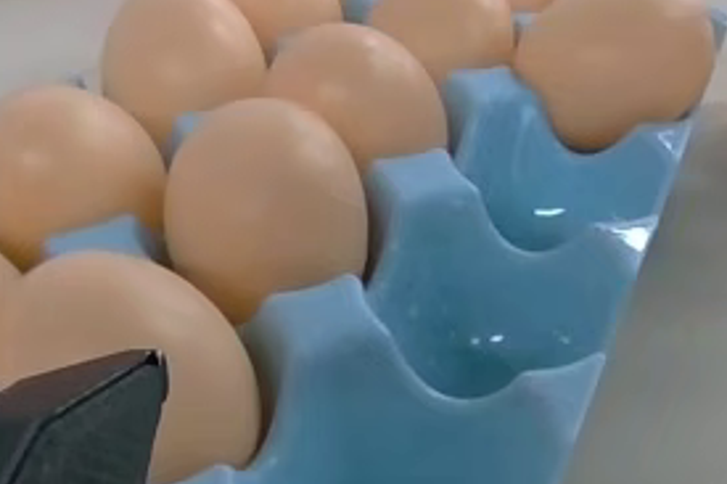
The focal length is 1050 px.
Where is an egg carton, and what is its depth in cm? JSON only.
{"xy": [479, 297], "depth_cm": 20.7}
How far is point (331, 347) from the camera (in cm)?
17.4
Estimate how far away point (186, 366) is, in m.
0.161
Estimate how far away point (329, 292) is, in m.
0.180
